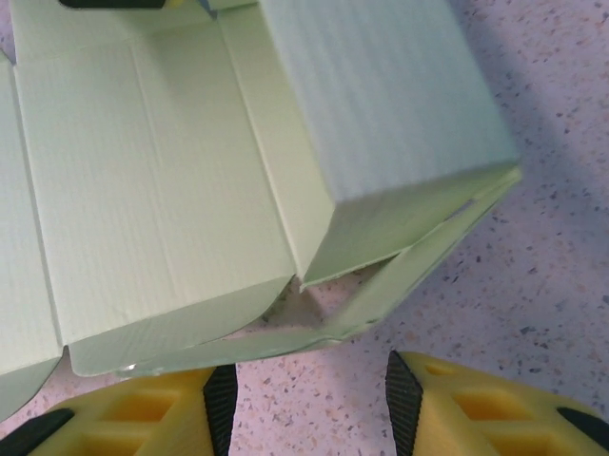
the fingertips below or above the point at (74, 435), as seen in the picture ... Above.
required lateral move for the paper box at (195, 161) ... Left.
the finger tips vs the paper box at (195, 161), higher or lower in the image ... Lower.
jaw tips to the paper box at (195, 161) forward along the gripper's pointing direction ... 10.5 centimeters.
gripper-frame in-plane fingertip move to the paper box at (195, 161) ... 5.4 centimeters to the left; 2.4 centimeters up.
